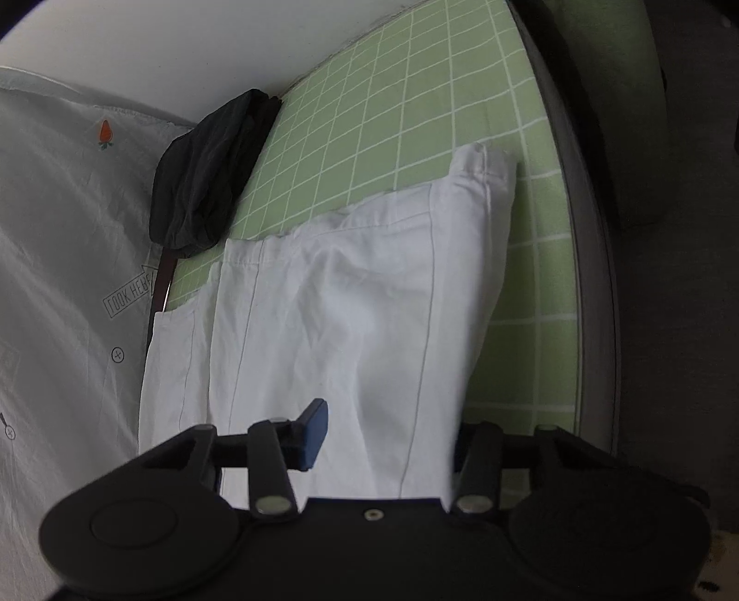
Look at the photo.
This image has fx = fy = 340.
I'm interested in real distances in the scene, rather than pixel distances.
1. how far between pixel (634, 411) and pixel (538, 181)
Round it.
71 cm.
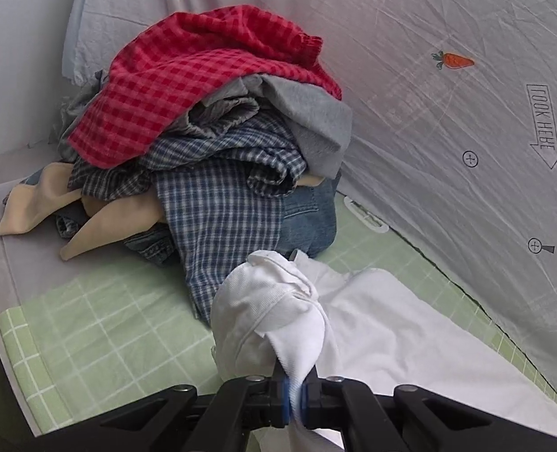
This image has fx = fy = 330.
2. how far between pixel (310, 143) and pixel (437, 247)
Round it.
35 cm.
